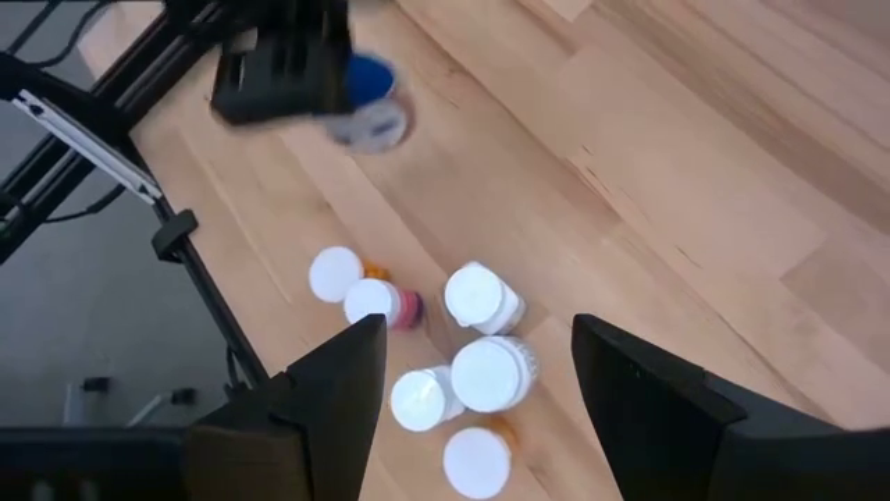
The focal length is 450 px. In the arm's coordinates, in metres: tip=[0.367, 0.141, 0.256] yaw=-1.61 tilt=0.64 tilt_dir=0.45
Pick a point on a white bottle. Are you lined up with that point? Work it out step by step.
White bottle: at (487, 306)
Spot straight below the gripper: (569, 340)
Error right in the picture ≈ -0.045 m
Error up in the picture ≈ 0.022 m
Picture right, in the arm's axes = (cos(yaw), sin(yaw)) = (cos(-1.61), sin(-1.61)) = (-0.039, -0.999)
Picture up, in the arm's axes = (-sin(yaw), cos(yaw)) = (0.999, -0.039)
Move = error right × picture right + error up × picture up = -0.045 × (-0.039, -0.999) + 0.022 × (0.999, -0.039) = (0.024, 0.044) m
Goal = tip + move = (0.367, 0.141) + (0.024, 0.044) = (0.391, 0.185) m
Distance to move = √(0.024² + 0.044²) = 0.050 m
Lined up (within 0.02 m)? 0.050 ≥ 0.02, so no
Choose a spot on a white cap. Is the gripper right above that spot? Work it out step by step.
White cap: at (477, 451)
Spot straight below the gripper: (569, 340)
Error right in the picture ≈ -0.057 m
Error up in the picture ≈ -0.073 m
Picture right, in the arm's axes = (cos(yaw), sin(yaw)) = (cos(-1.61), sin(-1.61)) = (-0.039, -0.999)
Picture up, in the arm's axes = (-sin(yaw), cos(yaw)) = (0.999, -0.039)
Move = error right × picture right + error up × picture up = -0.057 × (-0.039, -0.999) + (-0.073) × (0.999, -0.039) = (-0.071, 0.060) m
Goal = tip + move = (0.367, 0.141) + (-0.071, 0.060) = (0.296, 0.201) m
Distance to move = √((-0.071)² + 0.060²) = 0.093 m
Lined up (within 0.02 m)? 0.093 ≥ 0.02, so no
